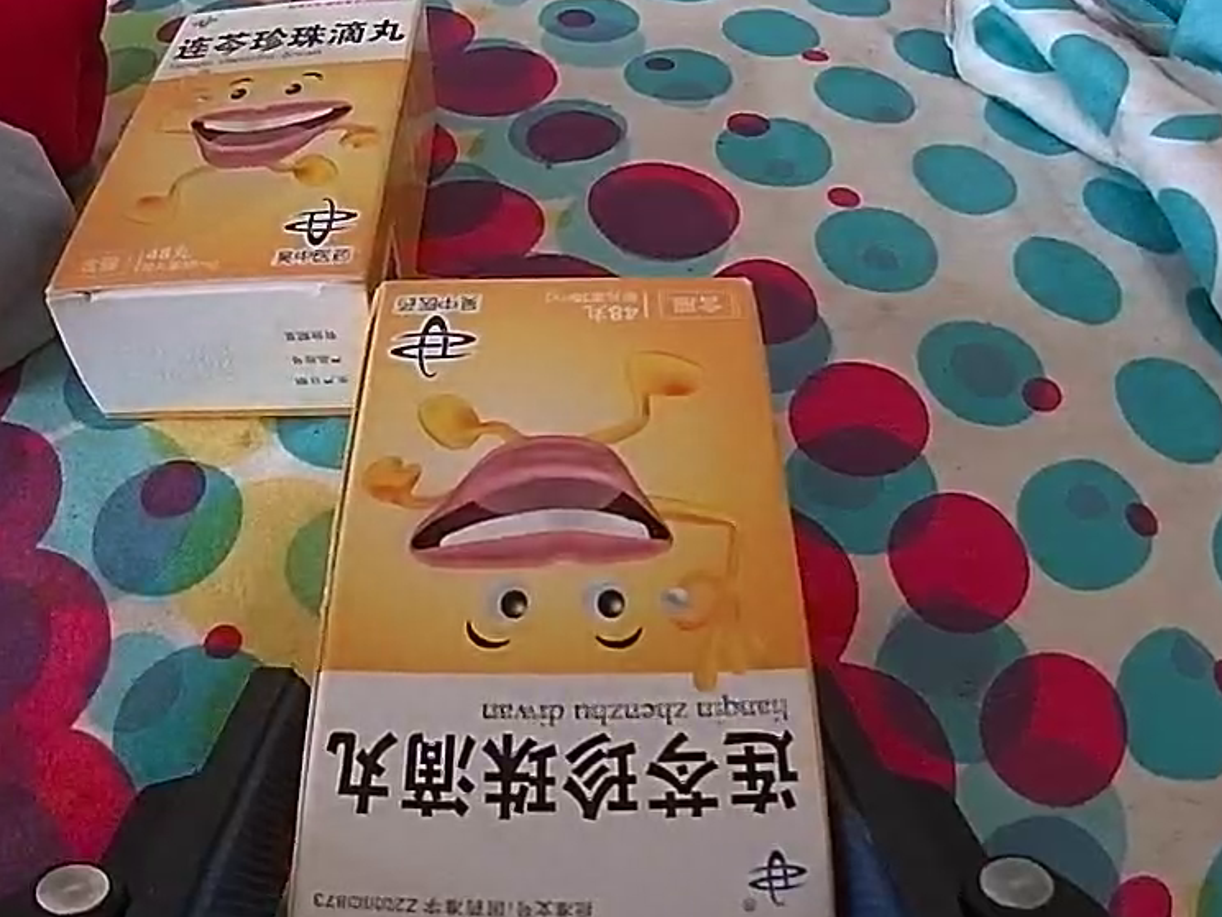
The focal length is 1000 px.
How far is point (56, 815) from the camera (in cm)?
11.4
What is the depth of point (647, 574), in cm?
10.3
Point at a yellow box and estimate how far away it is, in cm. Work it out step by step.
Location: (565, 618)
Edges: (324, 623), (805, 623)
Size in the image = 805 - 324 = 481 px
Real size ~ 5.0 cm
Distance from the camera = focal length * real size / size in the image = 1000 * 5.0 / 481 = 10.4 cm
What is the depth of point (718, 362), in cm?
12.4
